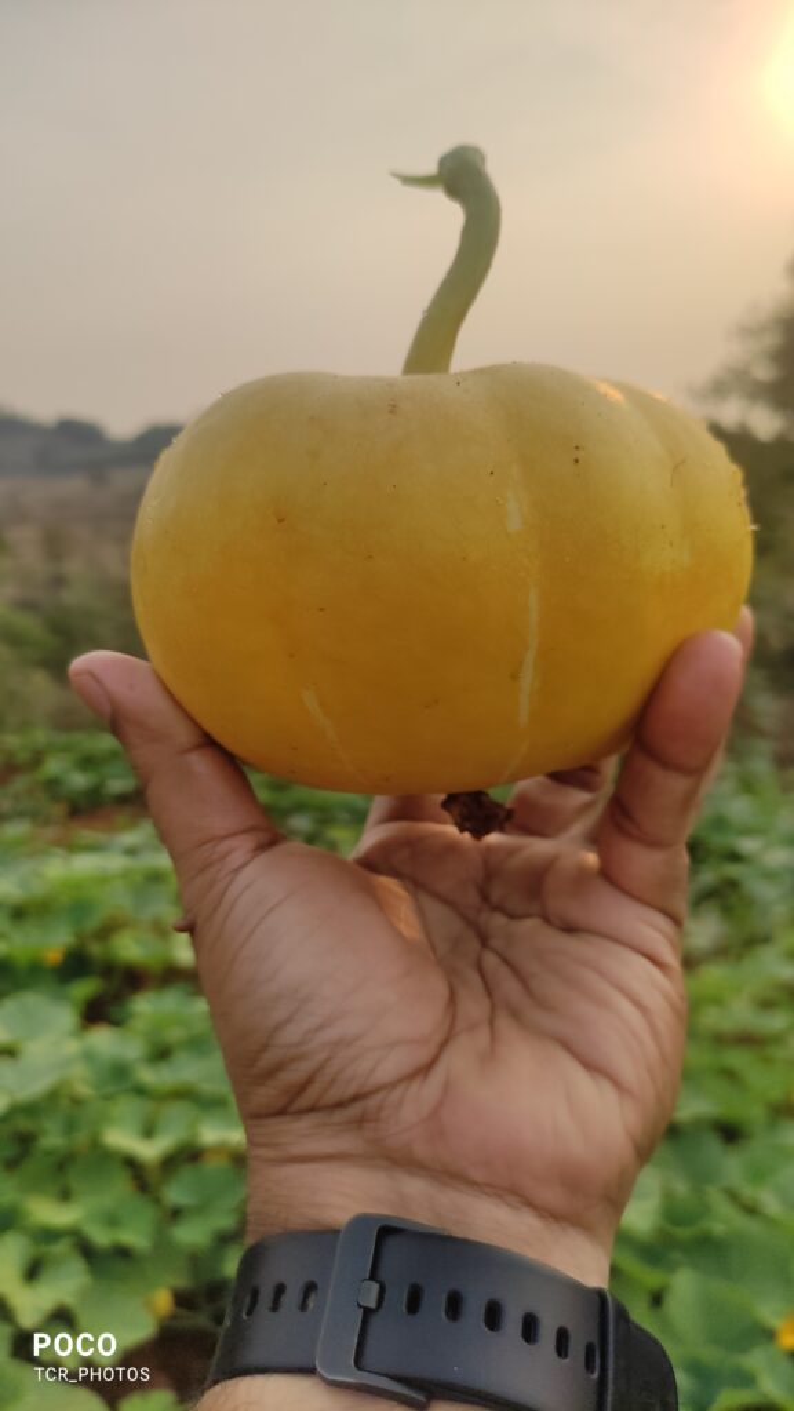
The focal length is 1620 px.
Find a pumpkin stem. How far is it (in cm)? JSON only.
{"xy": [466, 256], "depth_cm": 30.2}
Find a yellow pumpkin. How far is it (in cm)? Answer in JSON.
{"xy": [433, 561], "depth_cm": 26.1}
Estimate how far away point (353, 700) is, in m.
0.273
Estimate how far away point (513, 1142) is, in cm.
29.6
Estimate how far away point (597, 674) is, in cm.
27.5
